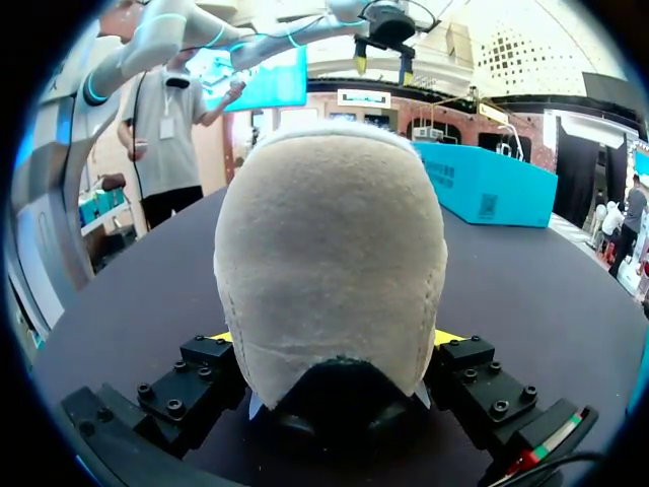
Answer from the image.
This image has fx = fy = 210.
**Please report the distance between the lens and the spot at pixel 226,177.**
4188 millimeters

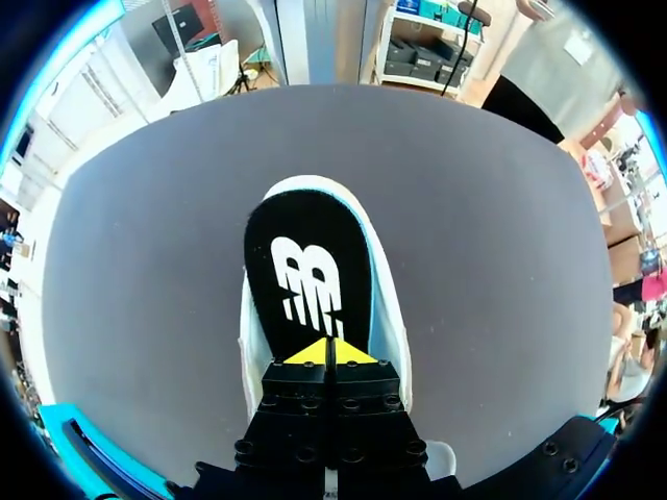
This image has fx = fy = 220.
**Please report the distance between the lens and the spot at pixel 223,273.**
203 millimeters

